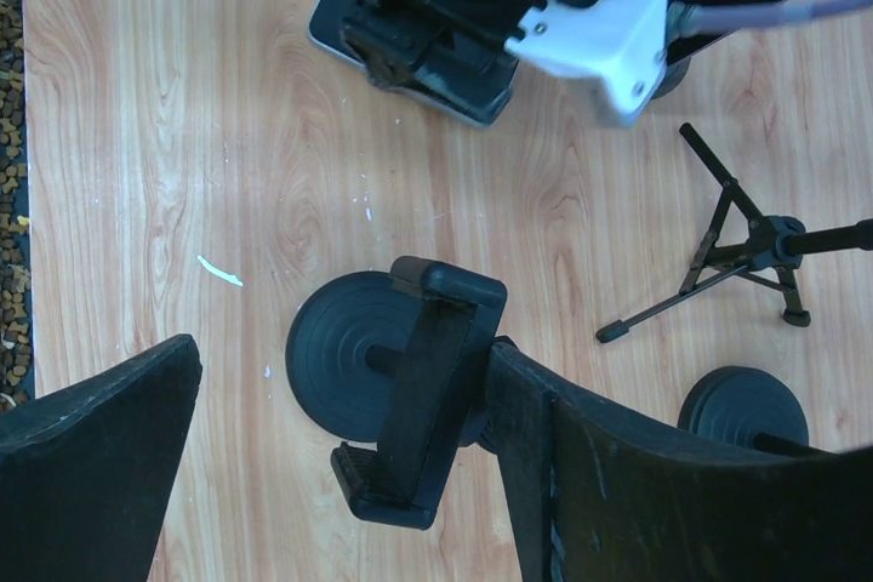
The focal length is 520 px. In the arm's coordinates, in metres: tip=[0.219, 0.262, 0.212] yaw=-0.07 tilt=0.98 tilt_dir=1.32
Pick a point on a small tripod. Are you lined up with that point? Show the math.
Small tripod: pixel (774, 249)
Where the gripper would land if lowered vertically: (275, 339)
Gap right in the image: about 0.318 m
Gap up in the image: about 0.057 m
Image right, in the arm's axes = (cos(yaw), sin(yaw)) = (cos(-0.07), sin(-0.07)) = (0.998, -0.070)
Image up, in the arm's axes = (-sin(yaw), cos(yaw)) = (0.070, 0.998)
Move = gap right * image right + gap up * image up = 0.318 * (0.998, -0.070) + 0.057 * (0.070, 0.998) = (0.321, 0.035) m
New position = tip + move = (0.219, 0.262) + (0.321, 0.035) = (0.540, 0.297) m
Distance to move = sqrt(0.321^2 + 0.035^2) = 0.323 m
Lined up (within 0.02 m)? 0.323 >= 0.02, so no
